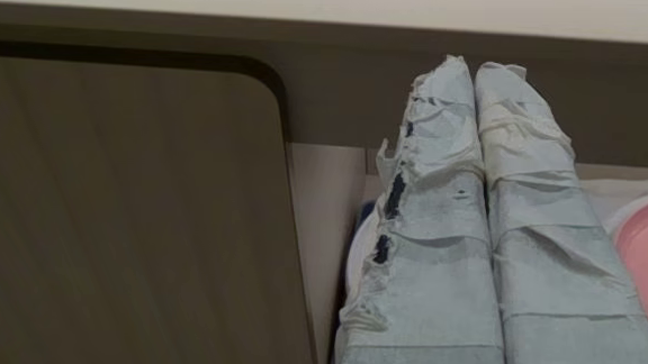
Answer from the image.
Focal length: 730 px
Operator: Estimate the distance between the camera and the spot at pixel x=267, y=23. No need to be exact. Say it as you would aloud.
Robot: Forty-one centimetres
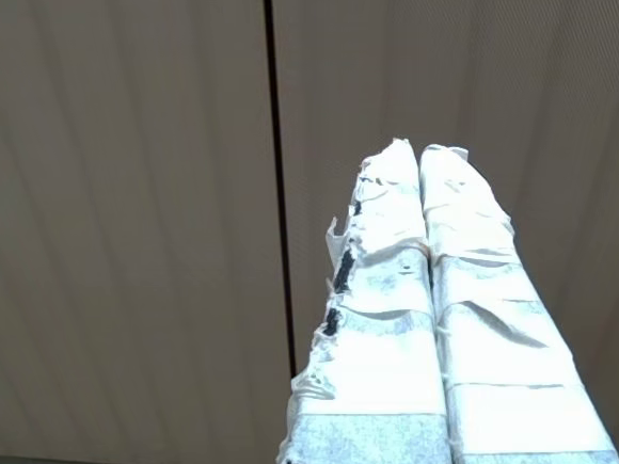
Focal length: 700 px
Operator: Estimate the distance between the camera and the spot at pixel x=45, y=395. No need to be exact. Say it as you would aloud.
Robot: Sixty-five centimetres
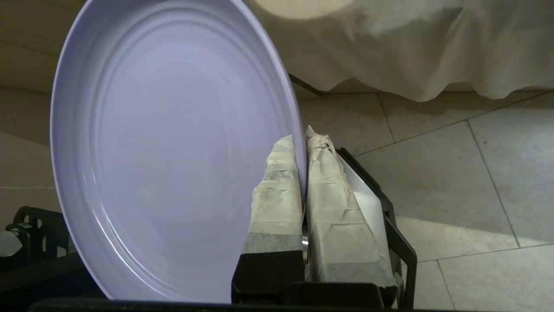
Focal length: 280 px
Operator: Estimate the distance between the camera and the spot at pixel x=20, y=37. No need to be exact. Say it as you would aloud.
Robot: Forty-five centimetres
